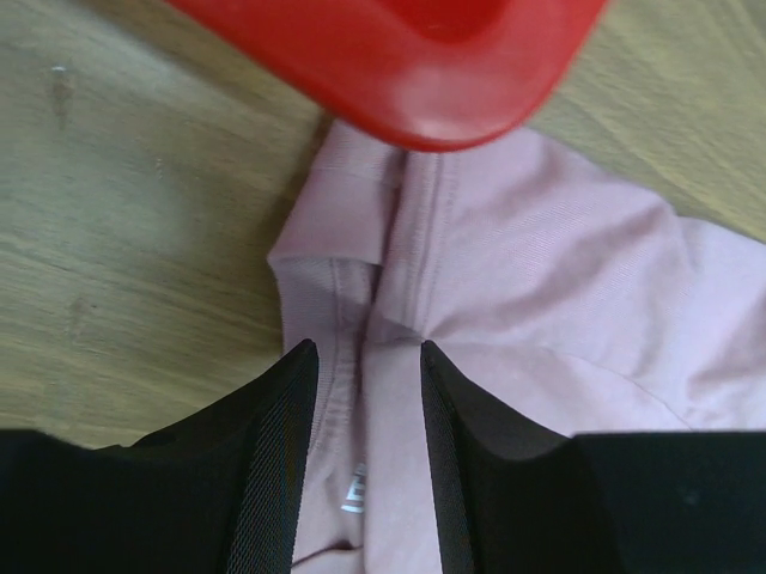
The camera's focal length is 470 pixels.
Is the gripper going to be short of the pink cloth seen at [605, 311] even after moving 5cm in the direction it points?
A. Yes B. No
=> B
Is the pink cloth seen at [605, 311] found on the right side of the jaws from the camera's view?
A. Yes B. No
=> A
